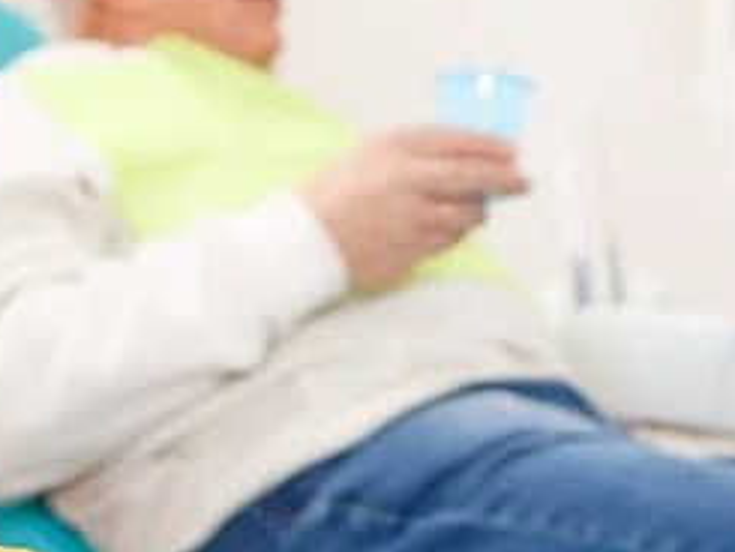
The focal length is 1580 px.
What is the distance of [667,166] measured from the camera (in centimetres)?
212

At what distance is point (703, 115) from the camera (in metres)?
2.09

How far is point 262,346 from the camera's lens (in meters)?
1.06

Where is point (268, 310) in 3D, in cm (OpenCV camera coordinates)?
(-7, 2, 105)

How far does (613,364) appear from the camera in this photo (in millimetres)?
1532

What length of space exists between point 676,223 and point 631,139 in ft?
0.47

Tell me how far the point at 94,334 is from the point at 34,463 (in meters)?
0.11

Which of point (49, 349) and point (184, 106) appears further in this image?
point (184, 106)

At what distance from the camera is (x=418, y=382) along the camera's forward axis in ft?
3.46

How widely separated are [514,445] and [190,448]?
0.78ft

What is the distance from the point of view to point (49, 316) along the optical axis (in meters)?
1.02

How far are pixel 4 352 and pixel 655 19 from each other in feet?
4.52

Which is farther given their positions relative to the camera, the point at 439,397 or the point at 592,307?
the point at 592,307

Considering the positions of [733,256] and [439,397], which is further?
[733,256]

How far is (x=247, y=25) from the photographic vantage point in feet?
4.71

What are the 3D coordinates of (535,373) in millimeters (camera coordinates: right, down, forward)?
(120, 70, 1141)

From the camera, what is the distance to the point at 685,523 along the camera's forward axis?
85 cm

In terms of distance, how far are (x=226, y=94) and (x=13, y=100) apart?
0.21 metres

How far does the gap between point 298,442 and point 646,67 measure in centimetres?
128

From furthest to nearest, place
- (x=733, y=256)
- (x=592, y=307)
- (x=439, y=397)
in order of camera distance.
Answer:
(x=733, y=256) → (x=592, y=307) → (x=439, y=397)

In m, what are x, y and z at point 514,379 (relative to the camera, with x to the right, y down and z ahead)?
(0.10, 0.07, 1.12)

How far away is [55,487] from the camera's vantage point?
112 centimetres

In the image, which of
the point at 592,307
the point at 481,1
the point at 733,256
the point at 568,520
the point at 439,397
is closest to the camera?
the point at 568,520
